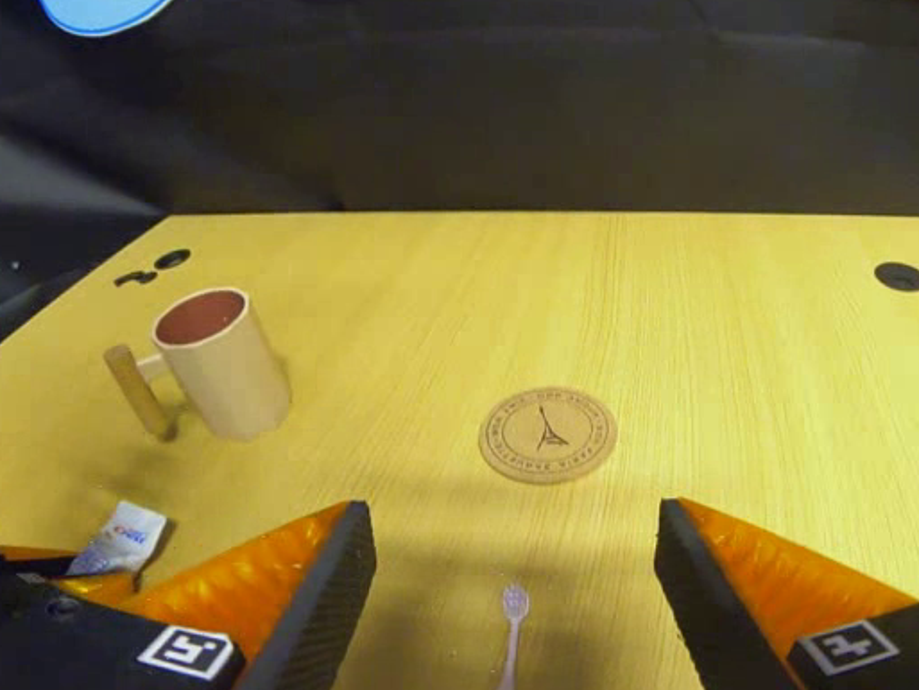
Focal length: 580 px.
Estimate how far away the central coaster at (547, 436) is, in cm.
36.1
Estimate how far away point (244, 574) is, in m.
0.103
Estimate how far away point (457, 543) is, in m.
0.274
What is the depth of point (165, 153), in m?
0.665
